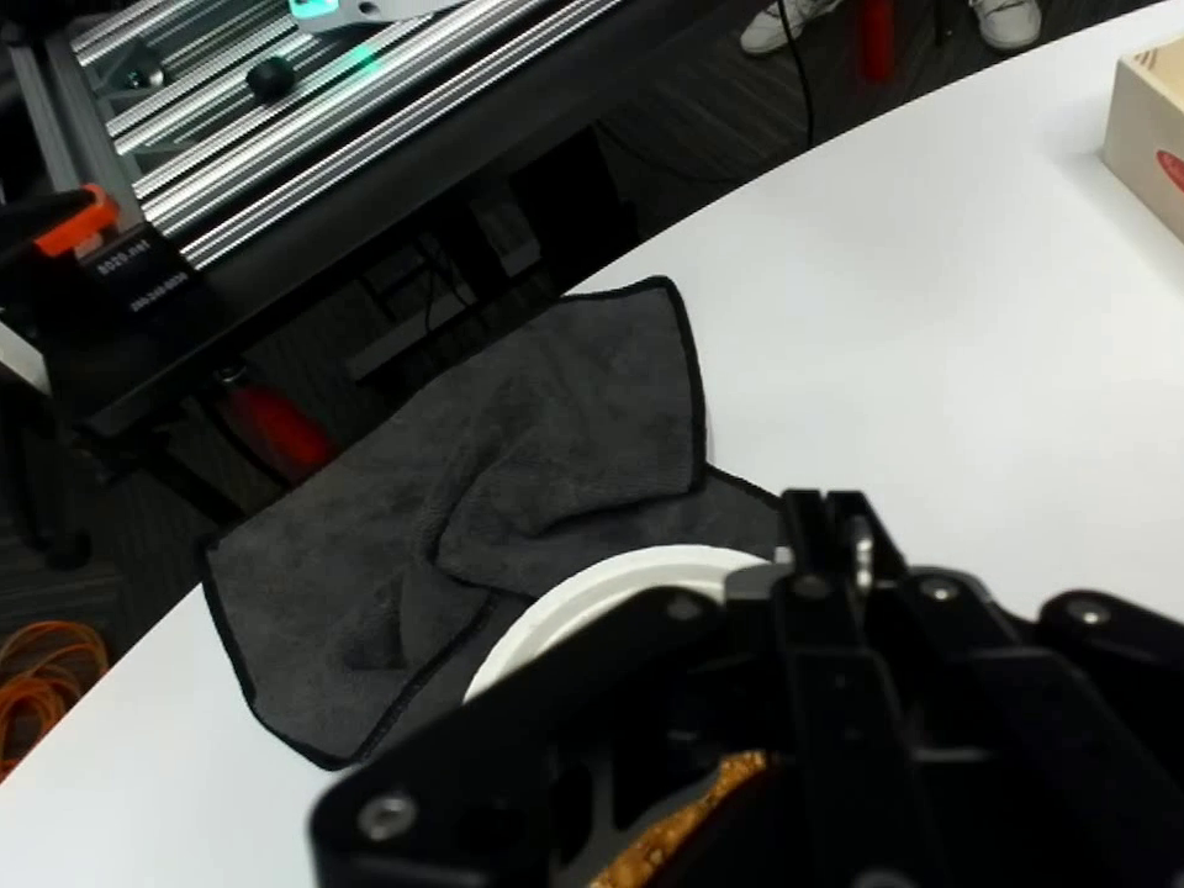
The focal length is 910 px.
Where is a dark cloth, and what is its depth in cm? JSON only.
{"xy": [534, 472], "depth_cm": 40.8}
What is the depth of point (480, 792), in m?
0.088
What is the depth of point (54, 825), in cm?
42.1
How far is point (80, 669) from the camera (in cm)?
151.5
